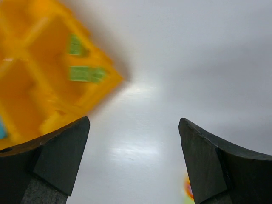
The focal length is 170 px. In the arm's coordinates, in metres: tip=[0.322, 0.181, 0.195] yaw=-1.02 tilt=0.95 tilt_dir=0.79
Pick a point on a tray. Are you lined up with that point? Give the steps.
Tray: at (34, 97)
Where the gripper would land if it went straight down: (166, 114)
Offset right in the picture ≈ -0.325 m
Offset up in the picture ≈ 0.035 m
Picture right, in the arm's axes = (cos(yaw), sin(yaw)) = (cos(-1.02), sin(-1.02)) = (0.523, -0.852)
Picture up, in the arm's axes = (-sin(yaw), cos(yaw)) = (0.852, 0.523)
Move = offset right · picture right + offset up · picture up = -0.325 · (0.523, -0.852) + 0.035 · (0.852, 0.523) = (-0.140, 0.295) m
Goal = tip + move = (0.322, 0.181) + (-0.140, 0.295) = (0.182, 0.476) m
Length of the move = √((-0.140)² + 0.295²) = 0.327 m
Lined up (within 0.02 m)? 0.327 ≥ 0.02, so no
